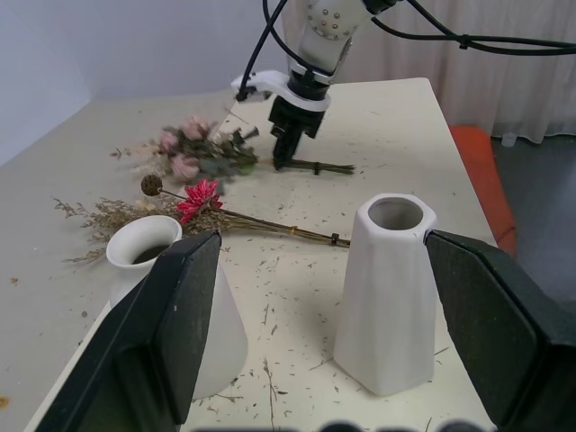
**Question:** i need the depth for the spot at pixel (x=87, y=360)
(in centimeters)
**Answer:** Its depth is about 5.8 cm.

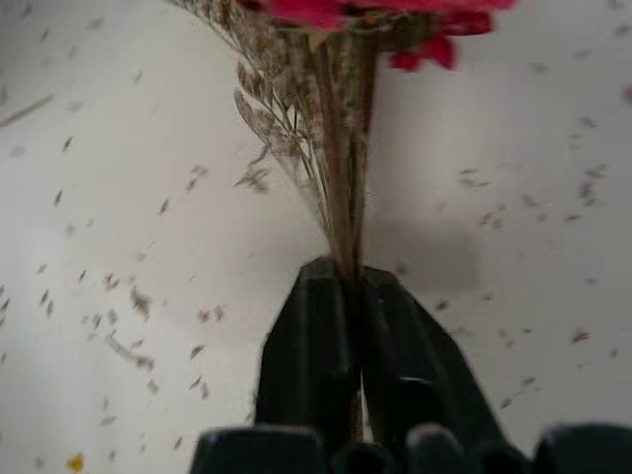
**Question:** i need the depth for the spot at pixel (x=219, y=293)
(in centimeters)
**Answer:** Its depth is about 12.4 cm.

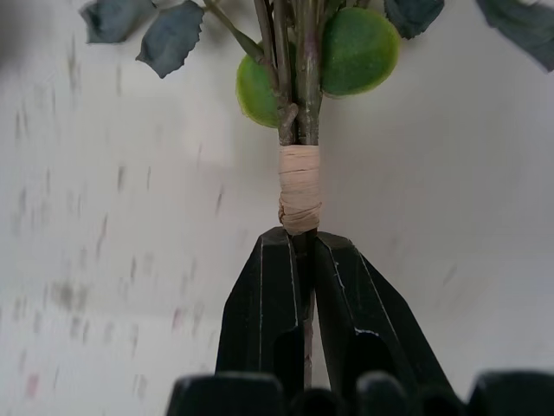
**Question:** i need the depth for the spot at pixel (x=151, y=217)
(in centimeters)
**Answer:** Its depth is about 13.2 cm.

